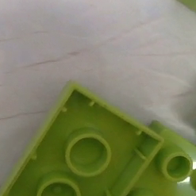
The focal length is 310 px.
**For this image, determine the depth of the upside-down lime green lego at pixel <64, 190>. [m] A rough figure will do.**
0.10 m

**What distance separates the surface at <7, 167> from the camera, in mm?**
99 mm

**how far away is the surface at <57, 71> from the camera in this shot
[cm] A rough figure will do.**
10 cm

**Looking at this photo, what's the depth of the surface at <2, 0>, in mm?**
90 mm

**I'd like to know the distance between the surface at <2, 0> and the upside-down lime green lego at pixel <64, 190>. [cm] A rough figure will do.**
6 cm

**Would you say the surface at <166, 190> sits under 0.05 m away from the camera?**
No

